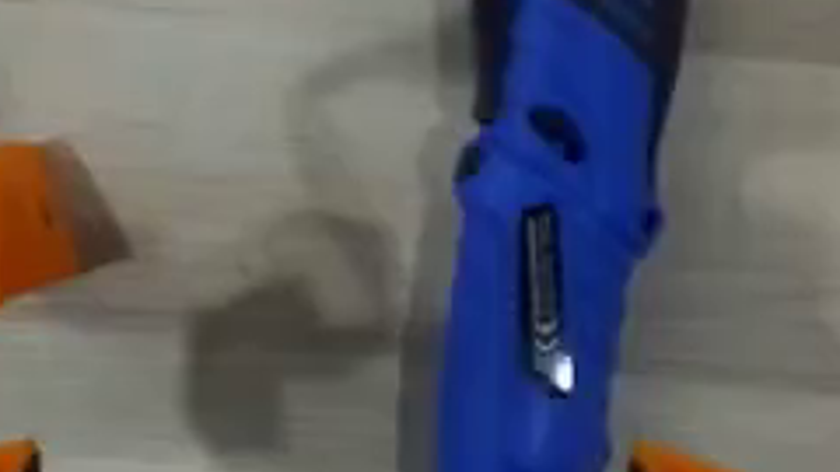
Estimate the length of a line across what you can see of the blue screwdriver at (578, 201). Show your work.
Physical size ≈ 5.3 cm
Edges: (457, 188), (659, 210)
Size in pixels = sqrt((659 - 457)^2 + (210 - 188)^2) = 203 px
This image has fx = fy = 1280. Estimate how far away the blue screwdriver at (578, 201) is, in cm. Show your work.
Distance from the camera = focal length * physical size / size in pixels = 1280 * 5.3 / 203 = 33.4 cm
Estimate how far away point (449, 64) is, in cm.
36.2
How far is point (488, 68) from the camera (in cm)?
33.5
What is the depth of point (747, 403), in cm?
37.7
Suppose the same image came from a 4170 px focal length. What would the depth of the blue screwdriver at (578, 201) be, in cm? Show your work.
Distance from the camera = focal length * physical size / size in pixels = 4170 * 5.3 / 203 = 108.9 cm
